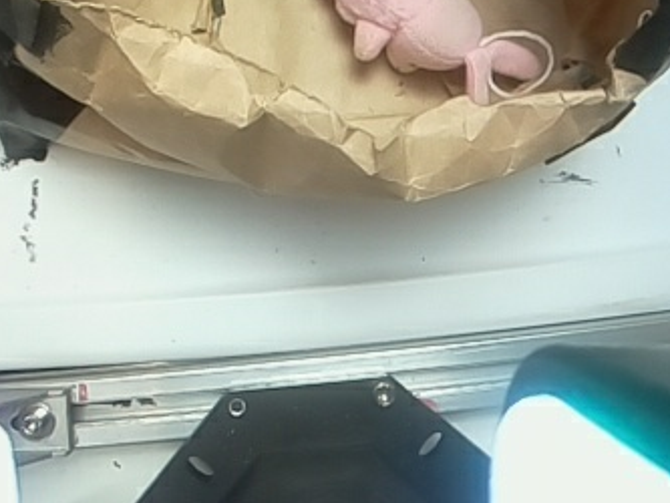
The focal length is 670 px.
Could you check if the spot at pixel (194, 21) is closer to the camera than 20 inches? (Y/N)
Y
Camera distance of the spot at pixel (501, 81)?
Approximately 11.0 inches.
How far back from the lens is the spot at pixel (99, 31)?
It's about 7.0 inches away.
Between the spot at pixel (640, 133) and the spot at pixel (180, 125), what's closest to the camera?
That's the spot at pixel (180, 125).
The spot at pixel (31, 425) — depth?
Somewhere near 12.0 inches.
